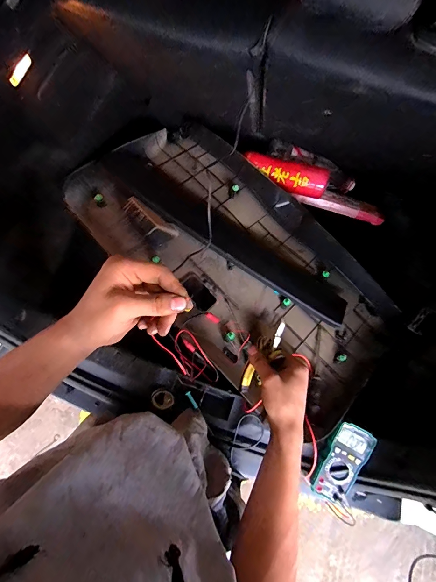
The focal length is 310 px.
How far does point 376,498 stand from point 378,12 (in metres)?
0.928

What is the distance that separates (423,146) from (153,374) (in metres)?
0.899

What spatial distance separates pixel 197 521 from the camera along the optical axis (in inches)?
14.30

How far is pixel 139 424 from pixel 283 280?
566 millimetres

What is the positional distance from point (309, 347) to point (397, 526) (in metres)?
1.007

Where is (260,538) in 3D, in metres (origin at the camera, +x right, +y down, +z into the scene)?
(0.050, 0.290, 0.366)

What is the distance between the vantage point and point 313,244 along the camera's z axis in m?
0.916

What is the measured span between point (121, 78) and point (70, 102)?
0.155 metres

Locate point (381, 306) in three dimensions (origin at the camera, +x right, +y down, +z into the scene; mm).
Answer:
(442, 42, 845)

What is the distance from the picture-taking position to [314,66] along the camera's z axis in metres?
0.545

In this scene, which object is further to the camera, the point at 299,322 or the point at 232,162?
the point at 232,162

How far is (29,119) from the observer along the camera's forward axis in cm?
67.2

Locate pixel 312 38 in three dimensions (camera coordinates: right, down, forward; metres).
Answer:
(0.155, -0.412, 0.509)

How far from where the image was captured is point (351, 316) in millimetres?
861

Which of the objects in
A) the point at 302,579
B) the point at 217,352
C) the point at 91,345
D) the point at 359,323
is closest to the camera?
the point at 91,345

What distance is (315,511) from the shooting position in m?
1.275

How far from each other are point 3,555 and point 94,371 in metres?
0.548

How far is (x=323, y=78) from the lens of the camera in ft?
1.853

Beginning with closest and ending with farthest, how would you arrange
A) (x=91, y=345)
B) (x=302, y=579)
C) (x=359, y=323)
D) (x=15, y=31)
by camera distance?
(x=91, y=345) → (x=15, y=31) → (x=359, y=323) → (x=302, y=579)

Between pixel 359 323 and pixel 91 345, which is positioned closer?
pixel 91 345

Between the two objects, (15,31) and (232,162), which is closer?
(15,31)

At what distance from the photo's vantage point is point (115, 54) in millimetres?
742

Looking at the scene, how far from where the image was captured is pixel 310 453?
0.656 m
